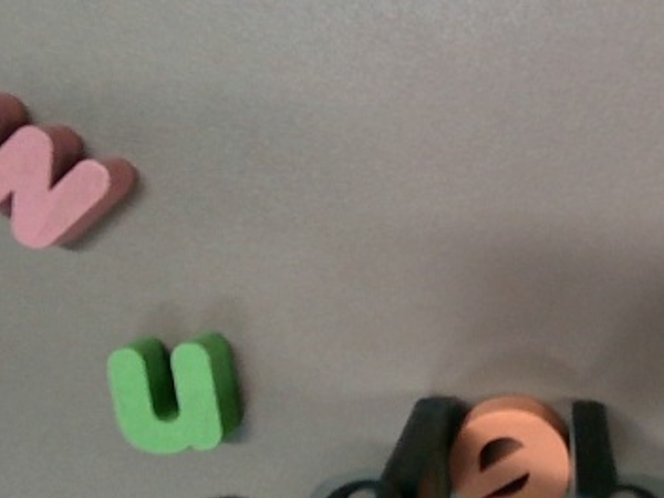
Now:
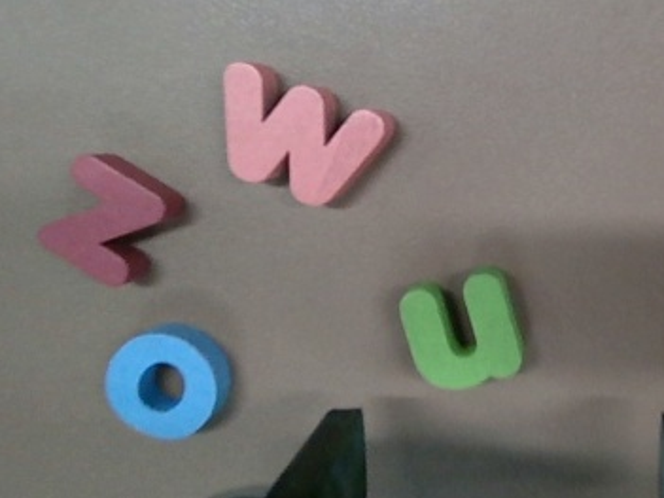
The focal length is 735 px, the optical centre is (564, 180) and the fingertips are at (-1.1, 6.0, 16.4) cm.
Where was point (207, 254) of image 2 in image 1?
out of view
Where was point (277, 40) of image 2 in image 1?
[24, 74]
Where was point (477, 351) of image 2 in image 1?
[179, 419]
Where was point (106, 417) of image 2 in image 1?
out of view
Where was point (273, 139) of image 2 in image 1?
out of view
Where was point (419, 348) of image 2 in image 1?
[122, 408]
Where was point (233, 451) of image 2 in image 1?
out of view
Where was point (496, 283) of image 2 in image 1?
[204, 354]
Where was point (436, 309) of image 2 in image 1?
[142, 371]
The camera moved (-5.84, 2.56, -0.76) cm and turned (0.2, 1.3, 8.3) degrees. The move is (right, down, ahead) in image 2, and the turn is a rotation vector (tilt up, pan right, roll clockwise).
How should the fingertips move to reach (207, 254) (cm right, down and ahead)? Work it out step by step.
In image 1: out of view, so can't triangulate
Depth by eye ~ 16.7 cm
Right of the camera = (x - centre x) * depth / focal length = (207 - 564) * 16.7 / 735 = -8.1 cm
Down from the camera = (y - centre y) * depth / focal length = (254 - 180) * 16.7 / 735 = 1.7 cm
Offset = (right, down, depth) - fingertips = (-8.1, 1.7, 16.7) - (-1.1, 6.0, 16.4) = (-7.0, -4.3, 0.3) cm
Would the fingertips close on that exact spot? no
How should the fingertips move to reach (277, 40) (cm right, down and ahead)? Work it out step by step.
In image 1: (24, 74)
Lens distortion: small
Without the rotation = (24, 74) rotated by (-0.2, -1.3, -8.3) degrees = (-12, 156)
Disparity in x = -12 - 277 = -289 px
Pixels from centre = -12 - 564 = -576 px
Depth = (focal length * move right - pixels from centre * move ahead) / disparity = (735 * (-5.84) - (-576) * (-0.76)) / (-289) = (-4292.4 - 437.76) / (-289) = -4730.16 / (-289) = 16.4 cm
Right of the camera = (x - centre x) * depth / focal length = (277 - 564) * 16.4 / 735 = -6.4 cm
Down from the camera = (y - centre y) * depth / focal length = (40 - 180) * 16.4 / 735 = -3.1 cm
Offset = (right, down, depth) - fingertips = (-6.4, -3.1, 16.4) - (-1.1, 6.0, 16.4) = (-5.3, -9.1, 0.0) cm
Would the fingertips close on that exact spot? no
